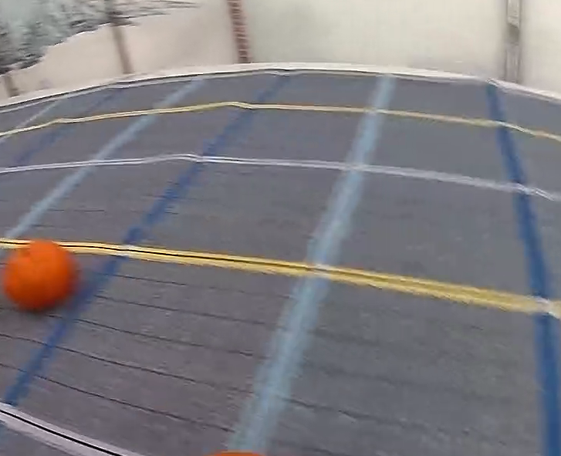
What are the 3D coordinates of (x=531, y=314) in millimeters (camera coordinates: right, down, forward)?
(109, 30, 183)

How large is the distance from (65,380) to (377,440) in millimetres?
126

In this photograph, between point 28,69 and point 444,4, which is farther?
point 28,69

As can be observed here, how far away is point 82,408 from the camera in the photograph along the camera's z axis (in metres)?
0.161

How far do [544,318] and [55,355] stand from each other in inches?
8.46

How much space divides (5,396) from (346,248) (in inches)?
6.73

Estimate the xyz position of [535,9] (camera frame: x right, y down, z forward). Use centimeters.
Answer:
(41.9, -38.9, 65.2)

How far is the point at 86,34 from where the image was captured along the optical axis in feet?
3.947

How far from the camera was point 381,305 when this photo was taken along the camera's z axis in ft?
0.637

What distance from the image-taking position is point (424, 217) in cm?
24.8

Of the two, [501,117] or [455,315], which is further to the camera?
[501,117]

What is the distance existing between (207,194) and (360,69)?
30.3 centimetres

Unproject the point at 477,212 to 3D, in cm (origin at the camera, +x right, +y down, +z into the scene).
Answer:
(10.9, -1.4, 25.0)

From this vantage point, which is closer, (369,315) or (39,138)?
(369,315)

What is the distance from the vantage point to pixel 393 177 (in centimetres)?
28.6

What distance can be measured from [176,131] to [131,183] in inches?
3.57

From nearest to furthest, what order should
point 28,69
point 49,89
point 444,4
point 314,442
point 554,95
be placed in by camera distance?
point 314,442 → point 554,95 → point 49,89 → point 444,4 → point 28,69

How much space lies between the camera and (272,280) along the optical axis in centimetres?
21.4

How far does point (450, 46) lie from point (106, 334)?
2.543ft

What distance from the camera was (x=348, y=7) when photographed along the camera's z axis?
30.98 inches

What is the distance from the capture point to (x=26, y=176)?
1.219ft

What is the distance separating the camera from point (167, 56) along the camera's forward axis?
42.72 inches

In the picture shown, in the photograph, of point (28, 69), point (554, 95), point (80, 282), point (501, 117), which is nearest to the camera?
point (80, 282)
